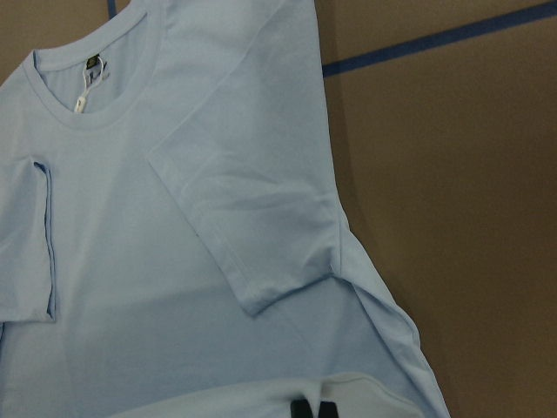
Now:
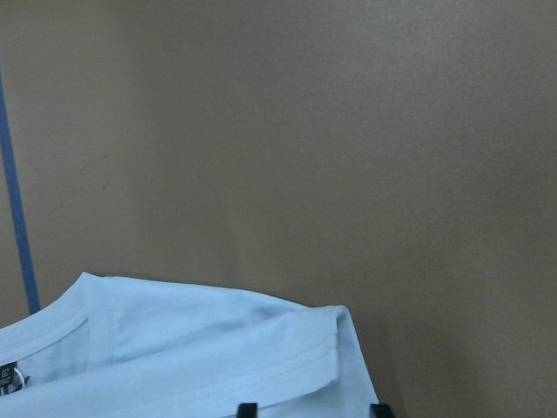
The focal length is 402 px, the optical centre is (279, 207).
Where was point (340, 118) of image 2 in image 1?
out of view
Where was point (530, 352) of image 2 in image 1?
[408, 12]
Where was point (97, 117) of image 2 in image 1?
out of view
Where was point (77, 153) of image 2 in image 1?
out of view
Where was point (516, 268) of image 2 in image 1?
out of view
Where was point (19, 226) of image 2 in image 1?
out of view
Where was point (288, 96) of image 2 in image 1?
out of view
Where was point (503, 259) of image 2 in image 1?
out of view
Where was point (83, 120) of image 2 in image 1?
out of view
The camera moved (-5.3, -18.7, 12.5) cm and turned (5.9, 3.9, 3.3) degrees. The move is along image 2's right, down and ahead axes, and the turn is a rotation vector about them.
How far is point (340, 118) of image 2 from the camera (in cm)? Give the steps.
Same point in image 1: out of view, so can't triangulate
Estimated depth ~ 23.0 cm
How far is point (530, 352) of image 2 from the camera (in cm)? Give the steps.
Same point in image 1: (408, 12)
Lens distortion: small
Corrected for the turn = (408, 12) rotated by (-5.9, -3.9, -3.3) degrees = (364, 58)
Parallax in y = 58 - 352 = -294 px
Pixels from centre = 58 - 207 = -149 px
Depth = (focal length * move down - pixels from centre * move ahead) / parallax = (402 * (-18.7) - (-149) * 12.5) / (-294) = (-7517.4 - (-1862.5)) / (-294) = -5654.9 / (-294) = 19.2 cm
